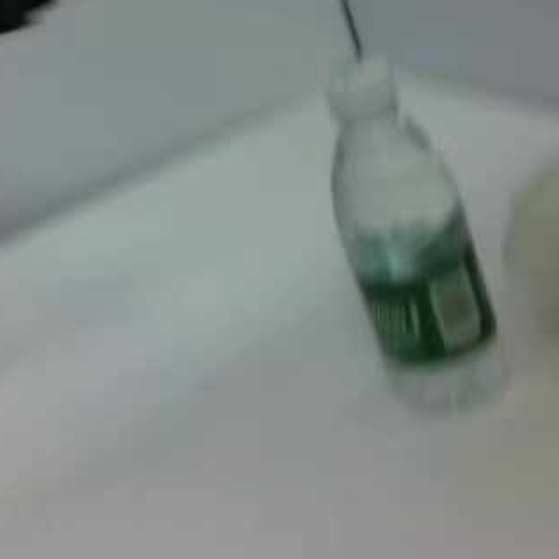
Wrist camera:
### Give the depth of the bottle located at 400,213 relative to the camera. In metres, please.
About 0.484 m.

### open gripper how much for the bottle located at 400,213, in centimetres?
5.5 cm wide.

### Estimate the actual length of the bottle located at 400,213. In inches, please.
I make the bottle located at 400,213 about 7.0 in.

